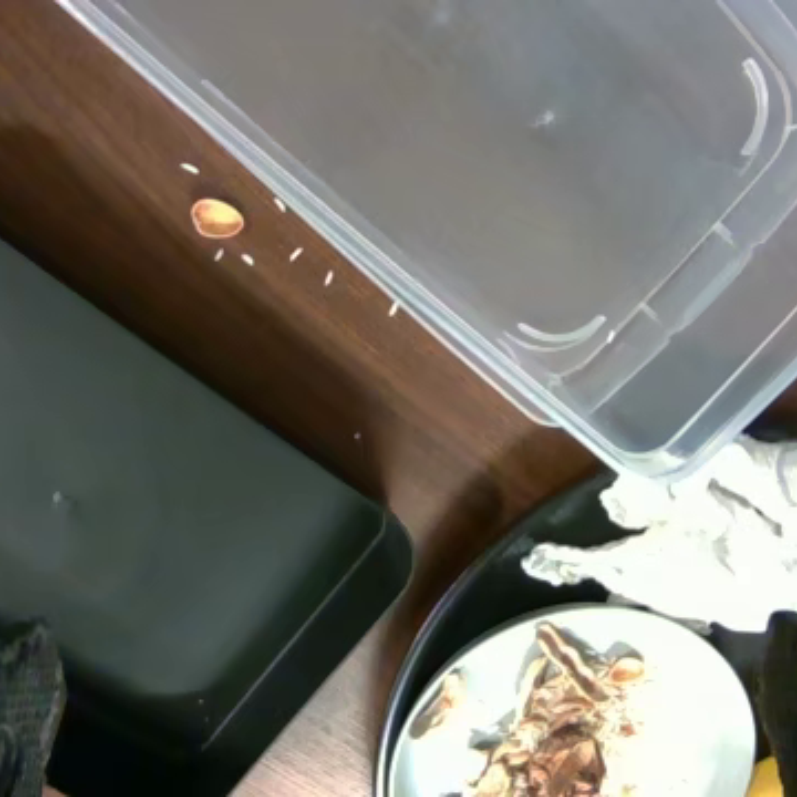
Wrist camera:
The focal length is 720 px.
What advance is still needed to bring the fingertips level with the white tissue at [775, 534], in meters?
0.189
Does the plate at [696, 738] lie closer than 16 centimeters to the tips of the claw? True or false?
False
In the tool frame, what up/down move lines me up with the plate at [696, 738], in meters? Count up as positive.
-0.245
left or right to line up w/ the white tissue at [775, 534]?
right
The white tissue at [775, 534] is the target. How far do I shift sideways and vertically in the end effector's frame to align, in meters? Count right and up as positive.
[0.160, -0.121]
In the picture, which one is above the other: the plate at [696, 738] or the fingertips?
The fingertips
